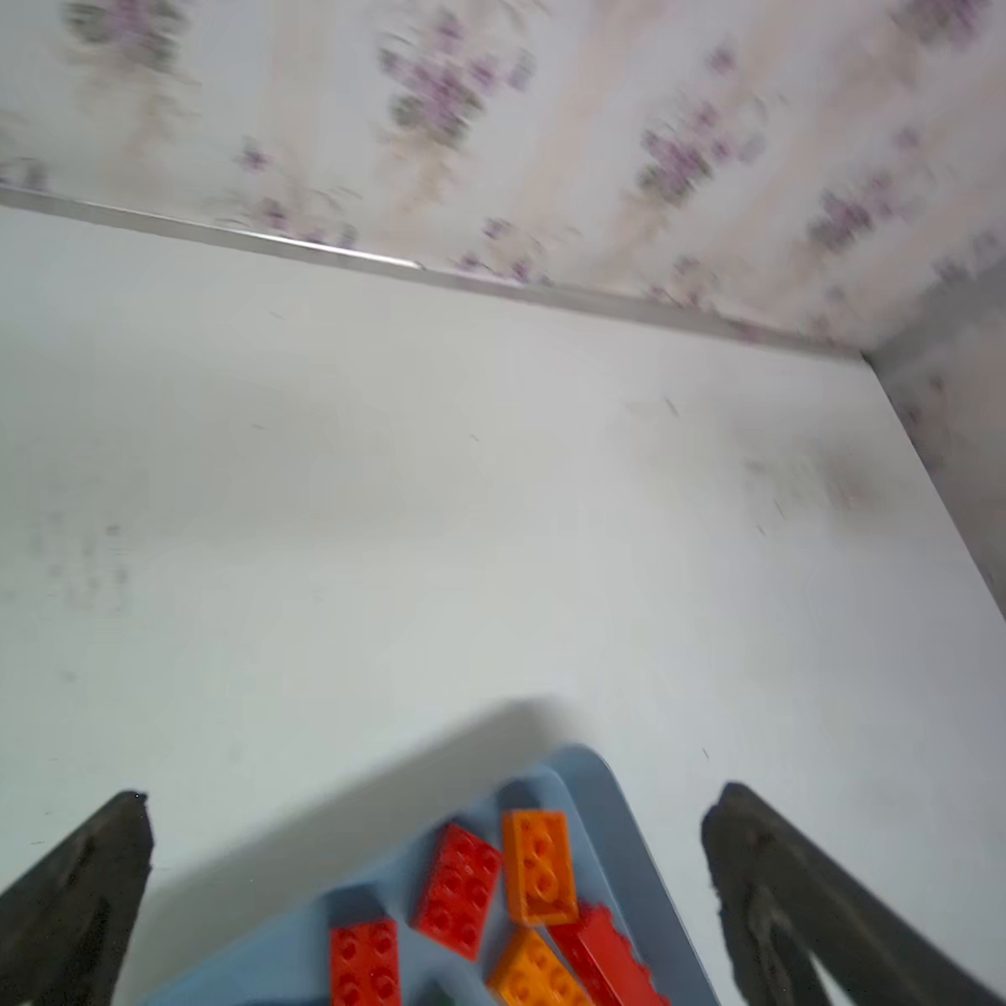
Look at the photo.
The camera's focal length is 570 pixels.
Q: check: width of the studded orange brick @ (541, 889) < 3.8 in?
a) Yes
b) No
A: a
